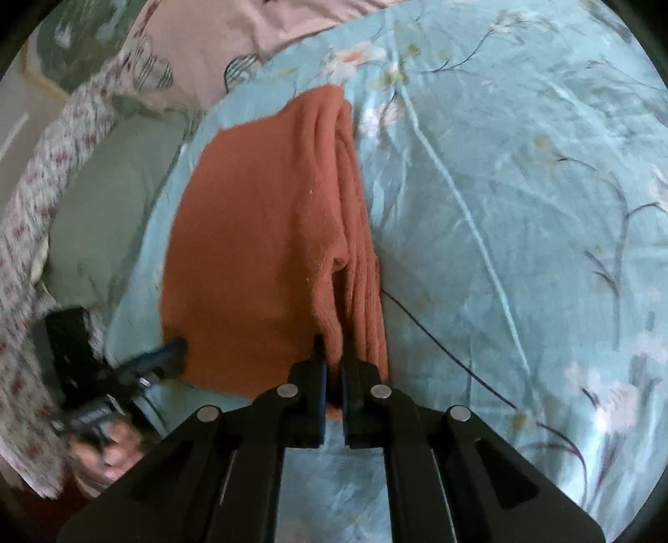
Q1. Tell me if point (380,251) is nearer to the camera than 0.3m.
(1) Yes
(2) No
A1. (1) Yes

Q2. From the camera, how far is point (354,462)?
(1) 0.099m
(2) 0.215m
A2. (1) 0.099m

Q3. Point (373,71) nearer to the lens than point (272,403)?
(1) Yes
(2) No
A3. (2) No

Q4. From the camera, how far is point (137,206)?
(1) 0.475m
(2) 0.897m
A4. (1) 0.475m

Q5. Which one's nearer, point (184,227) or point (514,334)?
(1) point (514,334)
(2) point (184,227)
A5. (1) point (514,334)

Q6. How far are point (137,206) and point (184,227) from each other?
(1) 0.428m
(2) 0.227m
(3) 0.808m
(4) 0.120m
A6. (1) 0.428m

